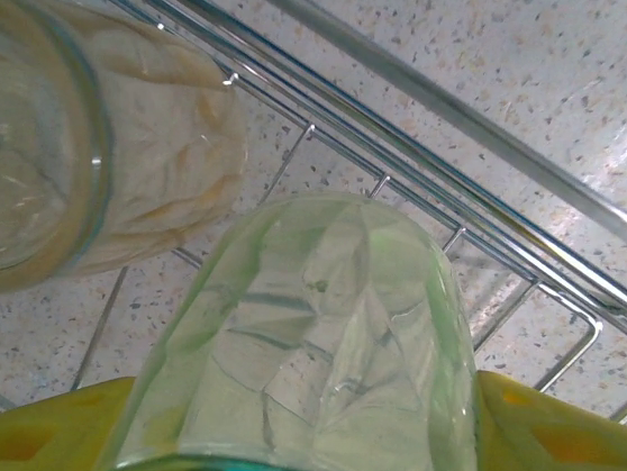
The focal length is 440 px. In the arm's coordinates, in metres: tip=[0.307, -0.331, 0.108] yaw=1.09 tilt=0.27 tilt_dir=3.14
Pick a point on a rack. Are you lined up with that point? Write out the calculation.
Rack: pixel (330, 118)
Where the gripper would land: (323, 274)
Offset right in the image ≈ 0.003 m
Offset up in the image ≈ 0.062 m
Image right, in the arm's axes = (cos(yaw), sin(yaw)) = (cos(1.09), sin(1.09)) = (0.462, 0.887)
Image up, in the arm's axes = (-sin(yaw), cos(yaw)) = (-0.887, 0.462)
Move = offset right * image right + offset up * image up = 0.003 * (0.462, 0.887) + 0.062 * (-0.887, 0.462) = (-0.054, 0.031) m
Goal = tip + move = (0.307, -0.331) + (-0.054, 0.031) = (0.253, -0.300) m
Distance to move = sqrt((-0.054)^2 + 0.031^2) = 0.062 m
Lined up (within 0.02 m)? 0.062 >= 0.02, so no
